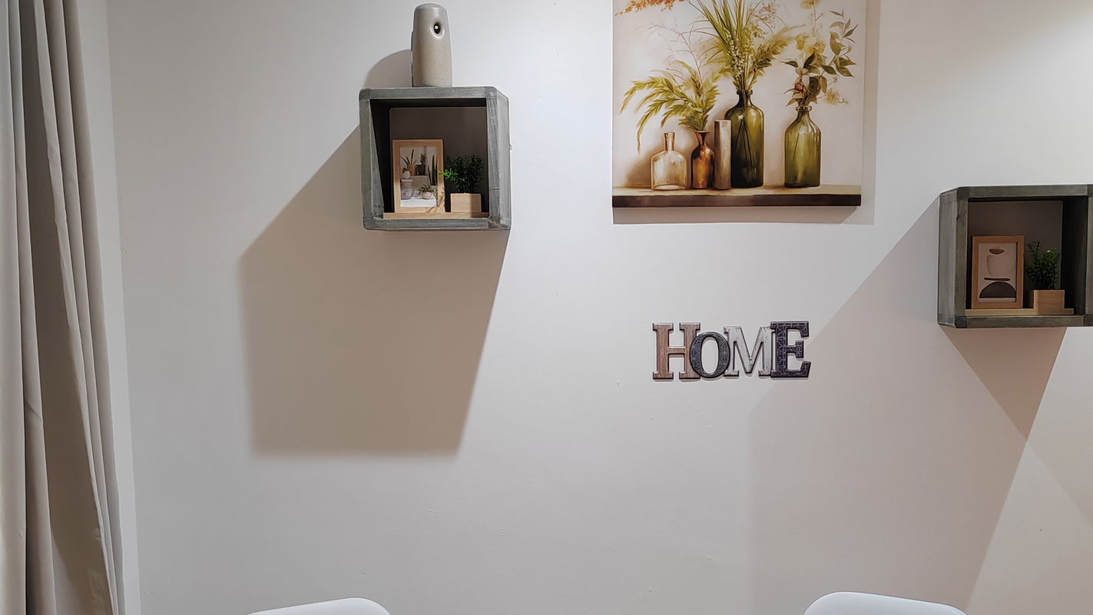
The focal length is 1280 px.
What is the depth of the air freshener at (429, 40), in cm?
295.7
